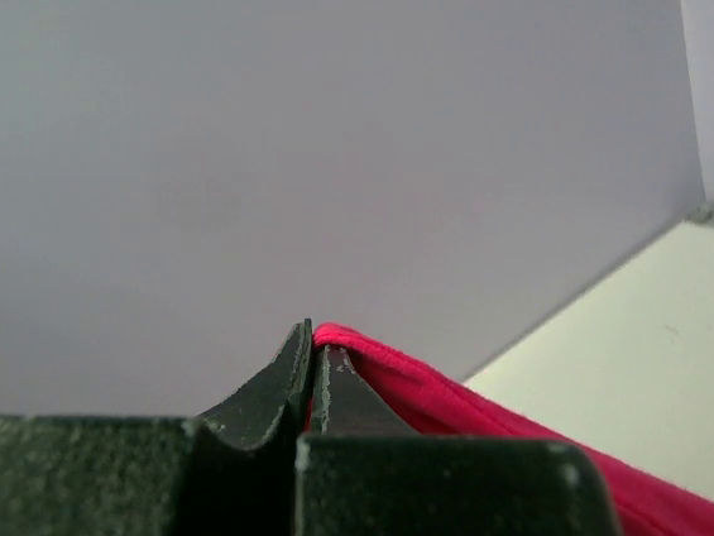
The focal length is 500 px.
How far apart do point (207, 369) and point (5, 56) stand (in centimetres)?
43.3

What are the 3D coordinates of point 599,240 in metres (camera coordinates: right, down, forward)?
(0.436, -0.049, 0.900)

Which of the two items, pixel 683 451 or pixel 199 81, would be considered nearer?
pixel 199 81

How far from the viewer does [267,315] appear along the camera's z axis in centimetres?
69.3

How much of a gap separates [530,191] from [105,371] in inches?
26.72

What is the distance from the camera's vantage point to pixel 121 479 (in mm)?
31

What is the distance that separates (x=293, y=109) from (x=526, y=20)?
359mm

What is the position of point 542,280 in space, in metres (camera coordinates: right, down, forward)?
(0.326, 0.021, 0.877)

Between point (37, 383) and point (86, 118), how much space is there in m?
0.33

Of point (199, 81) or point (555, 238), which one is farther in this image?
point (555, 238)

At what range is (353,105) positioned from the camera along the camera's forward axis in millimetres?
641

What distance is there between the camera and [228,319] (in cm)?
67.2

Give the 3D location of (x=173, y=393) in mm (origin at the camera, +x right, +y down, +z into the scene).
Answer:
(-256, 175, 676)

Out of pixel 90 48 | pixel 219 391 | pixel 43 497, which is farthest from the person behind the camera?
pixel 219 391

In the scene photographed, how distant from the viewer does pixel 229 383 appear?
0.71 metres

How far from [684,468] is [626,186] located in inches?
18.90

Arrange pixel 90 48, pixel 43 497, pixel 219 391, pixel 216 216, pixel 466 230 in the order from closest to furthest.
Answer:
pixel 43 497 → pixel 90 48 → pixel 216 216 → pixel 219 391 → pixel 466 230

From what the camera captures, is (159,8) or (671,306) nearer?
(159,8)

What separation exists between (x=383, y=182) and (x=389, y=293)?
0.565ft

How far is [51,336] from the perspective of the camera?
0.59 metres

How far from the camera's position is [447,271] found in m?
0.79

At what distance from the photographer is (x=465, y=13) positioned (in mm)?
661

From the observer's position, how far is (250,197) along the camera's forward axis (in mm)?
628
